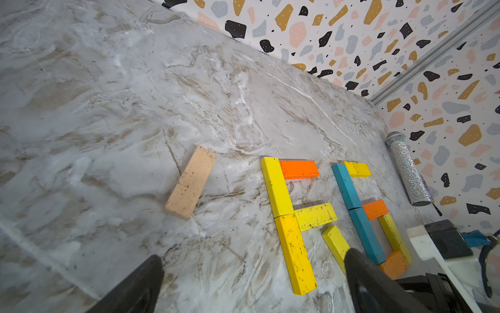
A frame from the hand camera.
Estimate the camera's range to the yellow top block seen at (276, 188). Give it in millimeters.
Around 266 millimeters.
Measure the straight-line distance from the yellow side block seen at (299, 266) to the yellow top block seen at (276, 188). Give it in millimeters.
I'd say 99 millimeters.
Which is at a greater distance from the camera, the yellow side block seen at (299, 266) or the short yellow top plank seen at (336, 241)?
I think the short yellow top plank.
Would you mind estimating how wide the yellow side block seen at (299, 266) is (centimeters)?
Probably around 3.2 centimeters.
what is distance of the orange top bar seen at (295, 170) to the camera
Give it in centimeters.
Depth: 30.5 centimeters.
